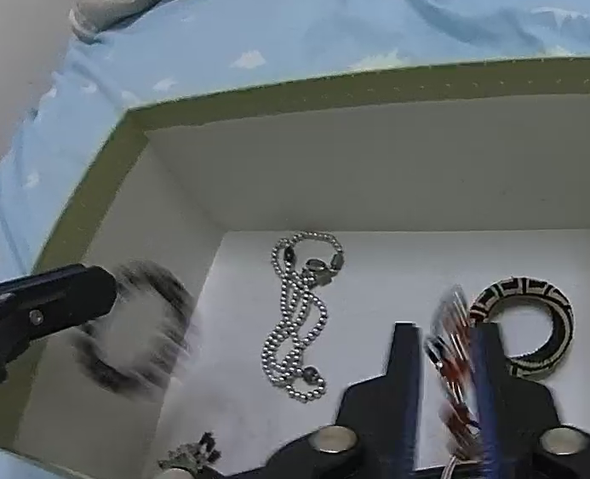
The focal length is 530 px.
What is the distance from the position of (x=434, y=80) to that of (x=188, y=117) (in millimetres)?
123

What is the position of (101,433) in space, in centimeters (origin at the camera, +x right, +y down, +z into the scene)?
(-10.2, 9.5, 23.9)

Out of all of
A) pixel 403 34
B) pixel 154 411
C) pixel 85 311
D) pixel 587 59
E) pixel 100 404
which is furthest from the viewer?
pixel 403 34

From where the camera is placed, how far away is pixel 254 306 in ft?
0.96

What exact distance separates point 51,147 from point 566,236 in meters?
0.53

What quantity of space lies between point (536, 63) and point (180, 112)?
165mm

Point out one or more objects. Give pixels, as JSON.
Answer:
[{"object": "blurred black spiky bracelet", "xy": [137, 335]}]

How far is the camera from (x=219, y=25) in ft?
1.73

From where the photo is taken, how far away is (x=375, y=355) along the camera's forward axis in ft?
0.80

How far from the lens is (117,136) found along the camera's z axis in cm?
25.6

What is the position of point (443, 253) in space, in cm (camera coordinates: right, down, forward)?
(7.4, 0.8, 25.6)

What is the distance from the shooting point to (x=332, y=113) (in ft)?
0.71

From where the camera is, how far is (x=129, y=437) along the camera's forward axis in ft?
0.84

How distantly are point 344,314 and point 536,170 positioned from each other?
119 mm

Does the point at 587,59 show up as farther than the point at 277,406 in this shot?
No

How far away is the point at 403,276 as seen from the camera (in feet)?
0.85

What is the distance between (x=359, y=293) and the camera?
267mm

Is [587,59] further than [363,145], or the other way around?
[363,145]
